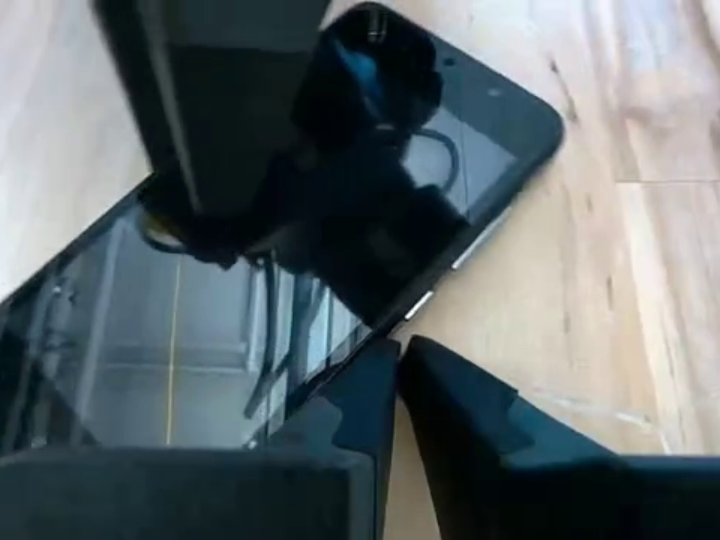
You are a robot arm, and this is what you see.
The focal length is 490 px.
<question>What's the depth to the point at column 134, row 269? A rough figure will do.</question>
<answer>about 12 cm</answer>
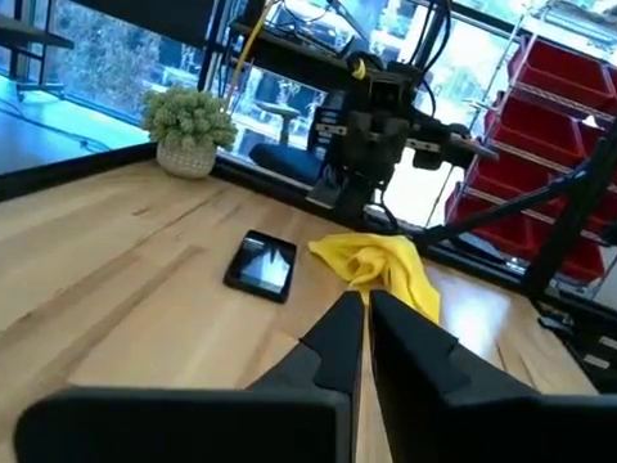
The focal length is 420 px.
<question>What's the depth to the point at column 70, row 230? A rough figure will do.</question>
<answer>about 48 cm</answer>
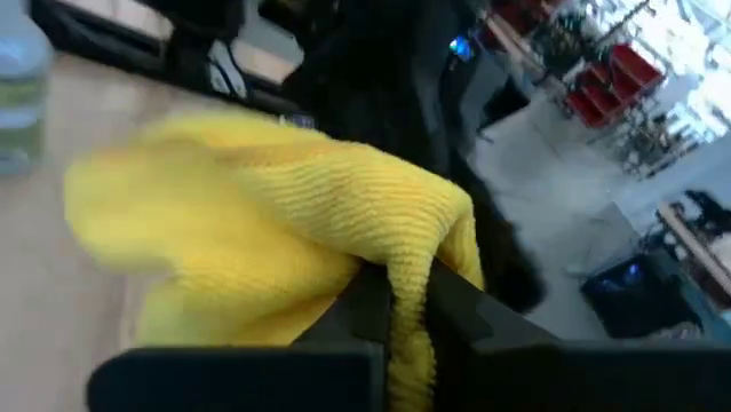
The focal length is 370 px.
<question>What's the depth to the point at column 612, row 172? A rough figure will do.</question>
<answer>about 300 cm</answer>
